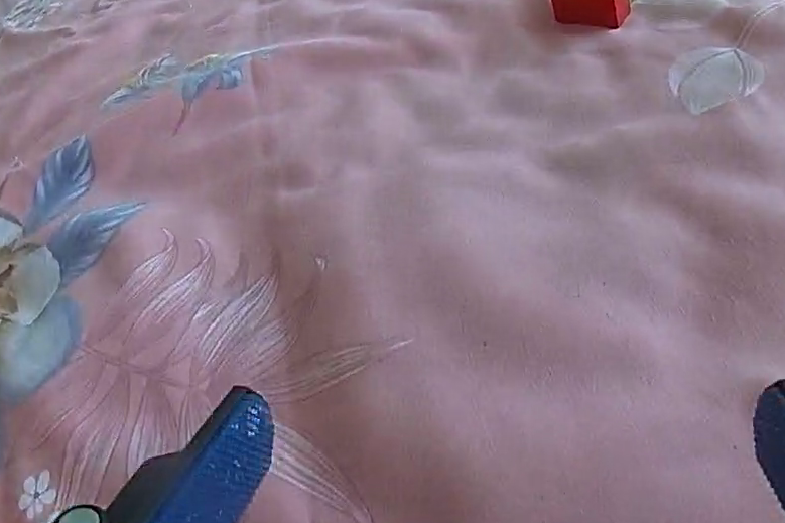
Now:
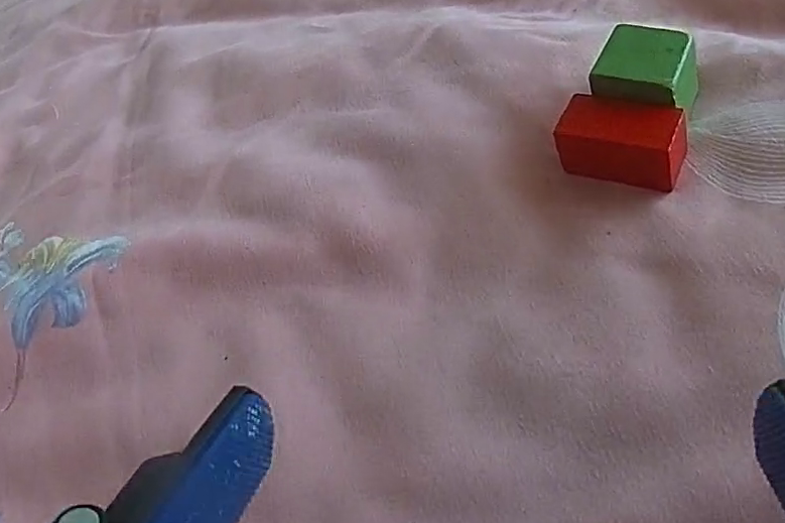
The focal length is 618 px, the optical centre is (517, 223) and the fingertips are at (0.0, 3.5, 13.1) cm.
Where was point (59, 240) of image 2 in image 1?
[216, 55]
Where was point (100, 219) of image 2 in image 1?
[248, 44]
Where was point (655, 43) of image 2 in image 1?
out of view
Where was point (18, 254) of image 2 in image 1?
[176, 68]
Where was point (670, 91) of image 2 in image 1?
out of view
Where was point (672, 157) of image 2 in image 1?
[617, 6]
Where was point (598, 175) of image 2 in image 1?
[576, 22]
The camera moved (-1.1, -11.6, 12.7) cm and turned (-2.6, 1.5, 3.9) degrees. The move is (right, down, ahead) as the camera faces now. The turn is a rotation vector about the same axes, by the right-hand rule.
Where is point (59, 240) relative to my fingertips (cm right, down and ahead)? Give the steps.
Same point in image 1: (216, 55)
Lens distortion: too large to triangulate
Estimated depth ≈ 21.4 cm
Right of the camera ≈ -19.9 cm
Down from the camera ≈ 0.8 cm
Offset = (right, down, depth) - fingertips = (-19.9, 0.8, 21.4) - (0.0, 3.5, 13.1) = (-19.9, -2.7, 8.3) cm
Would closing now pinch that exact spot? no
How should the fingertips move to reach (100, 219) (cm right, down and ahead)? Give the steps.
Same point in image 1: (248, 44)
Lens distortion: too large to triangulate
Estimated depth ≈ 21.9 cm
Right of the camera ≈ -17.7 cm
Down from the camera ≈ -0.2 cm
Offset = (right, down, depth) - fingertips = (-17.7, -0.2, 21.9) - (0.0, 3.5, 13.1) = (-17.7, -3.7, 8.8) cm
Would closing now pinch that exact spot? no
